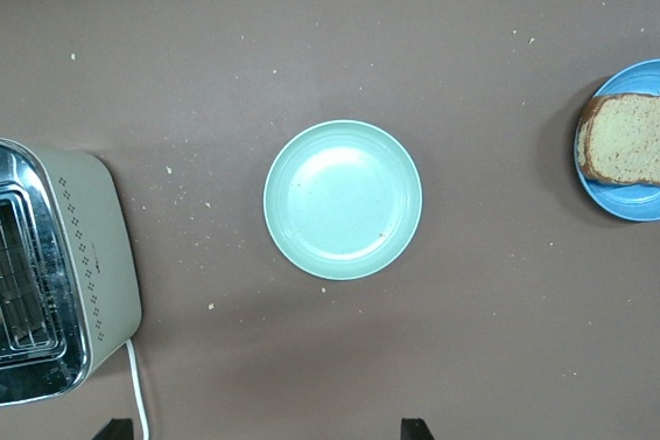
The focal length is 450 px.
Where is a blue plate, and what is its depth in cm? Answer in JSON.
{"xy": [342, 196], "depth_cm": 58.6}
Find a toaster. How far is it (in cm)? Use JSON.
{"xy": [35, 208], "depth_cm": 40.5}
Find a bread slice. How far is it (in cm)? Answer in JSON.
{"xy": [622, 149], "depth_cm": 55.3}
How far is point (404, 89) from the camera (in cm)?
57.1
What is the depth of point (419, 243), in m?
0.602
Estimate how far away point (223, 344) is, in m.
0.617
